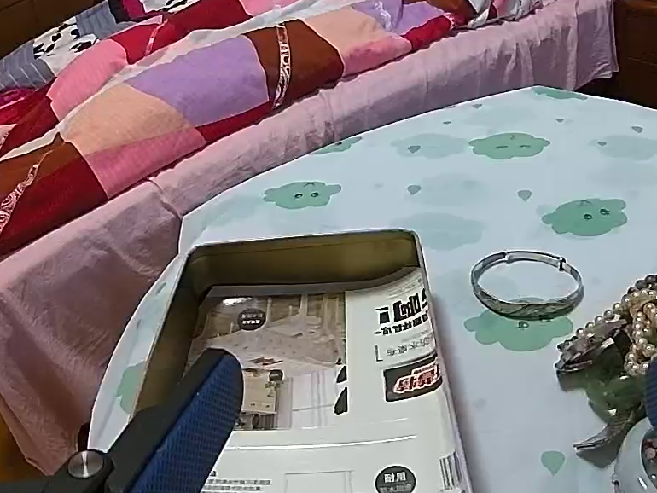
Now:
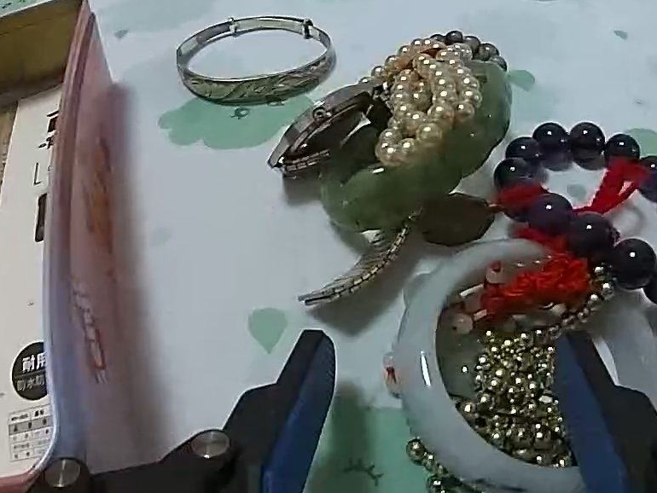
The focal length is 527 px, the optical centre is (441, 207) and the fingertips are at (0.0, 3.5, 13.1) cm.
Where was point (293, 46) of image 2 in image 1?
[551, 276]
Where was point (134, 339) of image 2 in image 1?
[467, 465]
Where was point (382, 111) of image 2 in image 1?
[625, 339]
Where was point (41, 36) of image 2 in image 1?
[368, 250]
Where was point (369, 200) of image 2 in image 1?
[617, 393]
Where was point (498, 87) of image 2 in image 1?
out of view
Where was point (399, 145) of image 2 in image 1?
[640, 364]
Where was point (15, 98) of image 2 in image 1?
[342, 289]
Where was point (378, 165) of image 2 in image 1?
[624, 373]
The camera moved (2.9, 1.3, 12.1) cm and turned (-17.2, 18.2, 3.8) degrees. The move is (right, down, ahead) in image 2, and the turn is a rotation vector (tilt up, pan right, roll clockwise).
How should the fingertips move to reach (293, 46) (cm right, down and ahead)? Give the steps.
In image 1: (551, 276)
Lens distortion: too large to triangulate
Estimated depth ≈ 22.3 cm
Right of the camera ≈ -6.7 cm
Down from the camera ≈ -7.3 cm
From the fingertips = (right, down, depth) - fingertips = (-6.7, -7.3, 22.3) - (0.0, 3.5, 13.1) = (-6.7, -10.8, 9.2) cm
Between the fingers? no
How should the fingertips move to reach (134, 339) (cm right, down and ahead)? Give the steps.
In image 1: (467, 465)
Lens distortion: too large to triangulate
Estimated depth ≈ 13.1 cm
Right of the camera ≈ -9.0 cm
Down from the camera ≈ 3.9 cm
From the fingertips = (right, down, depth) - fingertips = (-9.0, 3.9, 13.1) - (0.0, 3.5, 13.1) = (-9.0, 0.4, 0.0) cm
Between the fingers? no
